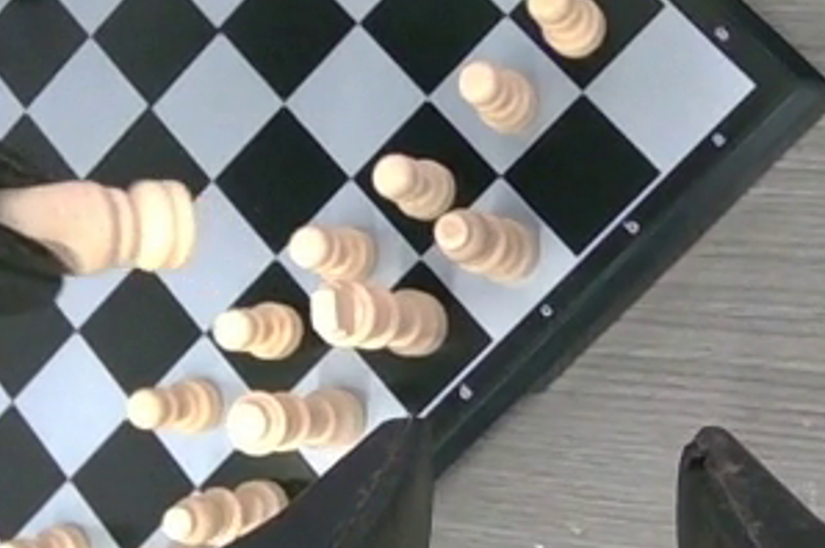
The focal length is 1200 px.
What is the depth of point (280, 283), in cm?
34.2
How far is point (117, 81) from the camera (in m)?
0.361
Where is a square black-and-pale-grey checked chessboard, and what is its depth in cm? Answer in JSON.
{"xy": [220, 29], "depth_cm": 35.3}
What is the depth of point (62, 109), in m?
0.366
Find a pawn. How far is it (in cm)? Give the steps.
Pixel: (106, 228)
Edges: (83, 181), (83, 272)
Size in the image = 272 - 181 = 91 px
Physical size ≈ 1.5 cm
Distance = focal length * physical size / size in the image = 1200 * 1.5 / 91 = 19.8 cm
